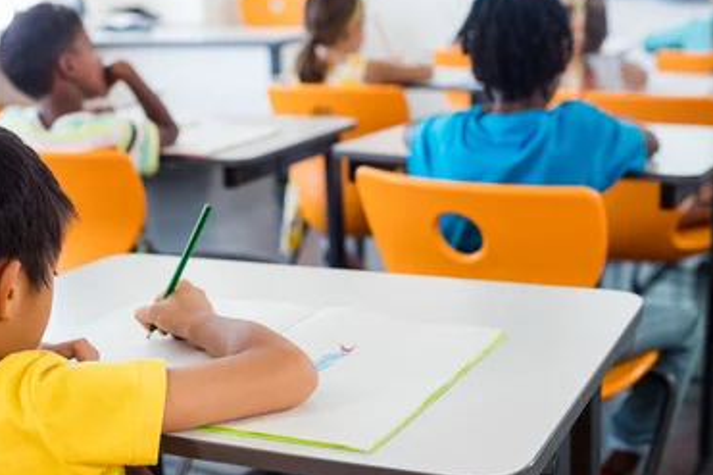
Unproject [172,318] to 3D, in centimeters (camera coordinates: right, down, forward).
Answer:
(-20, 9, 129)

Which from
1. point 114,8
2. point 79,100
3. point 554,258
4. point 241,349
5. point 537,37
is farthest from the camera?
point 114,8

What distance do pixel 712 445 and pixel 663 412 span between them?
611 millimetres

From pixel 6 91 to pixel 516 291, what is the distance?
524 cm

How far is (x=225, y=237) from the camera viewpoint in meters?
4.88

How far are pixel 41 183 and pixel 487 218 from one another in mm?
930

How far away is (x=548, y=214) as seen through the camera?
1.76m

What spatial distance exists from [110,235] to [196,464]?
0.66 meters

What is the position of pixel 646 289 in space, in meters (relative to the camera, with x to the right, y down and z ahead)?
(0.96, 0.17, 3.89)

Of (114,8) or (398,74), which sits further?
(114,8)

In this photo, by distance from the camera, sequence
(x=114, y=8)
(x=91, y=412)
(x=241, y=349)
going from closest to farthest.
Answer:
(x=91, y=412) → (x=241, y=349) → (x=114, y=8)

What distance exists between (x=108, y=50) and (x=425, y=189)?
460 centimetres

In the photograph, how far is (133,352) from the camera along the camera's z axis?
129 cm

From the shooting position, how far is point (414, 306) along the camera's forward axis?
57.5 inches

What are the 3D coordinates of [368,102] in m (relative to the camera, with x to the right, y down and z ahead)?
(0.03, -0.39, 3.41)

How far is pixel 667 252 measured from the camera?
2.75 metres

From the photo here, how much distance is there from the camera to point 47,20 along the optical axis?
2712 mm

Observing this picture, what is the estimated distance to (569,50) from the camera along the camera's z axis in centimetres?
225

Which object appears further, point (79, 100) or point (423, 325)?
point (79, 100)

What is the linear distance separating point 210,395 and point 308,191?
2235 millimetres

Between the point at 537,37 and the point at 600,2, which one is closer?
the point at 537,37

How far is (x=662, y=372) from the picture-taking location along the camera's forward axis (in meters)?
2.11

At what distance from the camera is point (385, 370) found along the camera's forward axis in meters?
1.20
